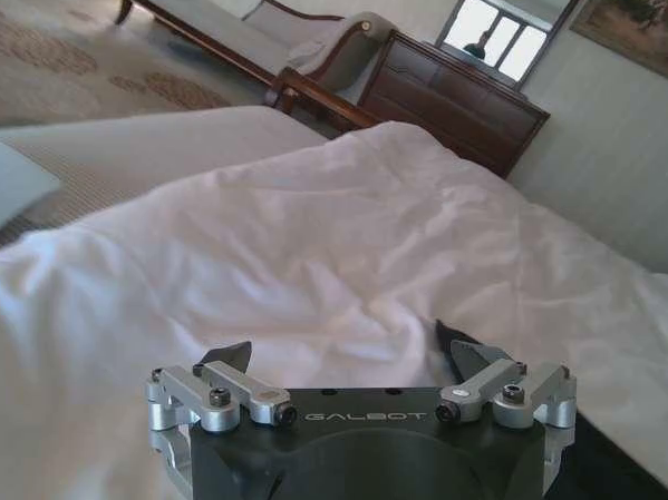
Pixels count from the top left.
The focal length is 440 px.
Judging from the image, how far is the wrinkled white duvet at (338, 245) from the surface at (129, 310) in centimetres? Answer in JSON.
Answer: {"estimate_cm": 31.3}
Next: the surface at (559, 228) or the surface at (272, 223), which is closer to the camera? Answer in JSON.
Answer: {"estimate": "surface at (272, 223)"}
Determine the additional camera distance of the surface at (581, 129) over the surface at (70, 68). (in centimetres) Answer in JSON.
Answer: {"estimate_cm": 82.8}
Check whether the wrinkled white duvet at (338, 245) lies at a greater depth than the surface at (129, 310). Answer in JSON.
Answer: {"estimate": true}
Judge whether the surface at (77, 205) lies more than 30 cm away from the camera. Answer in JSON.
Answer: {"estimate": true}
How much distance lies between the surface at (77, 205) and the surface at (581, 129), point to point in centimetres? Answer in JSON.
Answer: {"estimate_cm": 318.0}
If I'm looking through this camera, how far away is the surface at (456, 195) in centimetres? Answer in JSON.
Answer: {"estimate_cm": 107.7}
